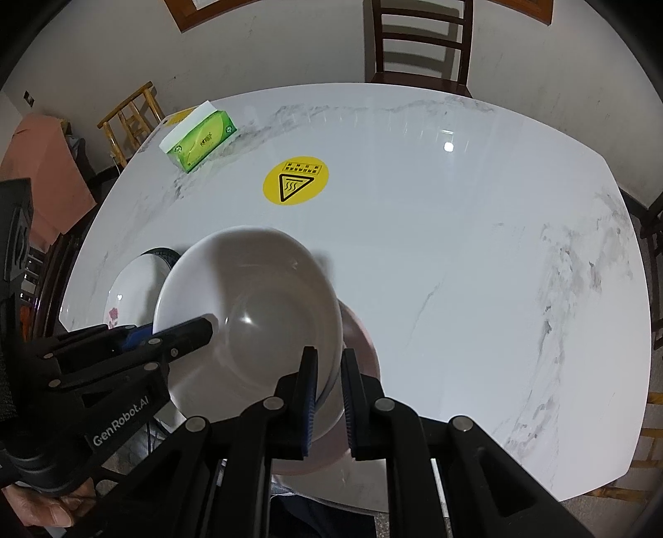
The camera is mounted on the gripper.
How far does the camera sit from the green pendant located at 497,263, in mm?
No green pendant visible

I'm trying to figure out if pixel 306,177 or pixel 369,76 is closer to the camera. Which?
pixel 306,177

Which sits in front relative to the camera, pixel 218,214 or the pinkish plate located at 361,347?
pinkish plate located at 361,347

